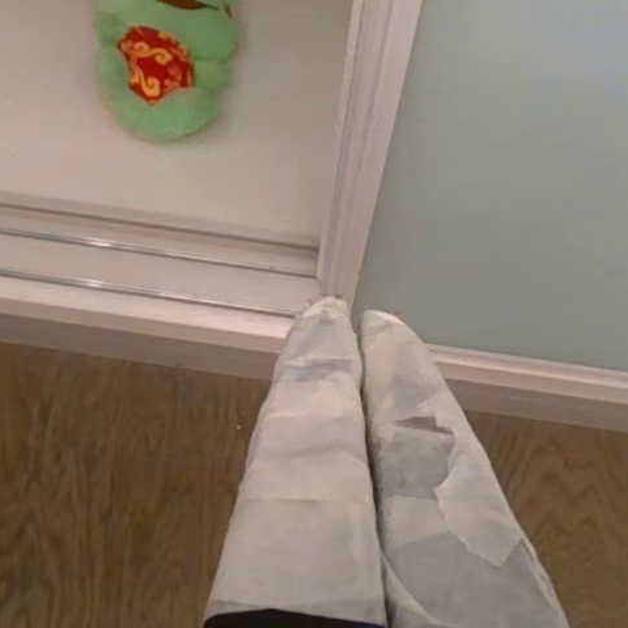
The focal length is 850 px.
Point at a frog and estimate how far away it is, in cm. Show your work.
Pixel: (168, 34)
Edges: (98, 41), (237, 41)
Apparent size = 237 - 98 = 139 px
True size: about 12.1 cm
Distance from the camera = focal length * true size / apparent size = 850 * 12.1 / 139 = 74.0 cm
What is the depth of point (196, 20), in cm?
72.6
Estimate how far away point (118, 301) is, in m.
0.70
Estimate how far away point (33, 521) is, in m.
0.69
